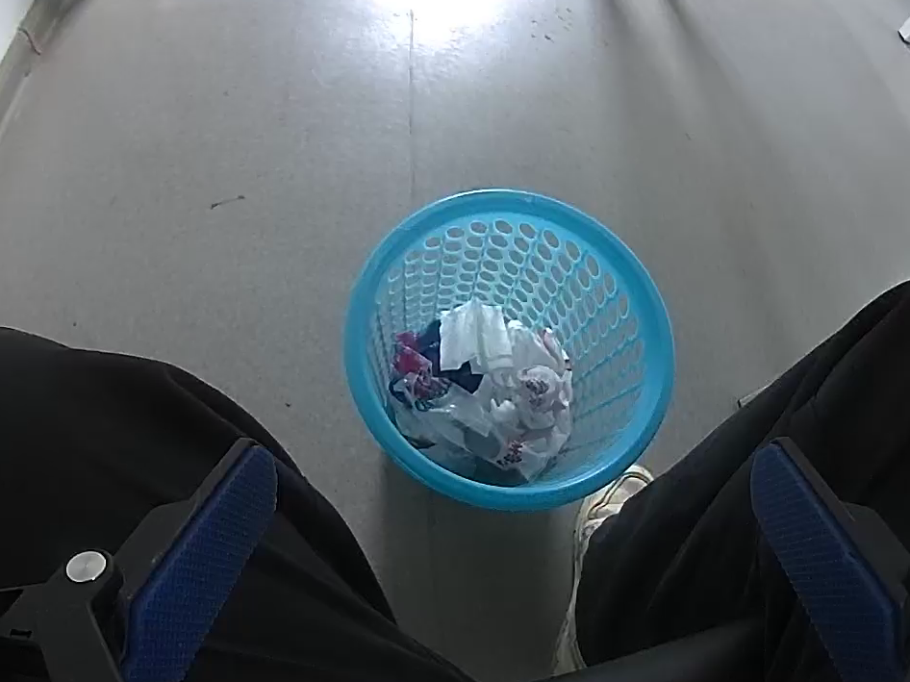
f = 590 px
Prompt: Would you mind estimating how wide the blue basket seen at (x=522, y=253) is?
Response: about 26.7 cm

